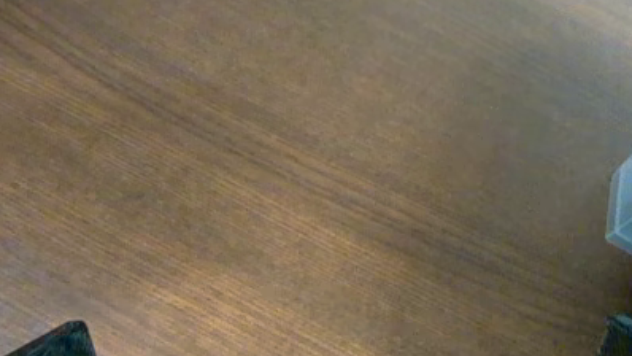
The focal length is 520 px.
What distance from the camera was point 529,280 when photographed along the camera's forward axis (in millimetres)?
262

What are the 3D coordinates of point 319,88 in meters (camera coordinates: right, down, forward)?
(0.003, -0.052, 0.297)

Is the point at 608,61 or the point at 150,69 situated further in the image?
the point at 608,61

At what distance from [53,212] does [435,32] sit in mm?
257

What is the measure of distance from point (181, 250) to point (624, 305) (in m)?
0.23

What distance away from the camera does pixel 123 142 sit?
0.25 m

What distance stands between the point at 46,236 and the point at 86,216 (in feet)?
0.05

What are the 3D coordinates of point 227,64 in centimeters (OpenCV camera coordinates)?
(-4.9, -6.3, 29.0)

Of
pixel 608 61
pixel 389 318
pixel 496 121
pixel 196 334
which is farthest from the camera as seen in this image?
pixel 608 61

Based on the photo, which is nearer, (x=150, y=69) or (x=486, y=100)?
(x=150, y=69)

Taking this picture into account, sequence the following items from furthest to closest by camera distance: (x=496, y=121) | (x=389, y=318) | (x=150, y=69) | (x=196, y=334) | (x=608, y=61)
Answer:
(x=608, y=61), (x=496, y=121), (x=150, y=69), (x=389, y=318), (x=196, y=334)

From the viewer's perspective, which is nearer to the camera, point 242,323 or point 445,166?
point 242,323

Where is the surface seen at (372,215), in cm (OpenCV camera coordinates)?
(2.9, 1.9, 26.1)

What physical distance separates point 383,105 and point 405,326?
5.10 inches

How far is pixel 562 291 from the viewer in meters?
0.26

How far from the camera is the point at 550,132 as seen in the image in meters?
0.32

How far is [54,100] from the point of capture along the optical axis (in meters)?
0.25

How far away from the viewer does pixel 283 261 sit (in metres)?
0.24

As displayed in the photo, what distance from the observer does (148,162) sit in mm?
248

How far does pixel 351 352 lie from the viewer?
0.731 ft

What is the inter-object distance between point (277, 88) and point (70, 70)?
10.4 cm

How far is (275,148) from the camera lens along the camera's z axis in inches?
10.57

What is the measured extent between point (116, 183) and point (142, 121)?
0.04m
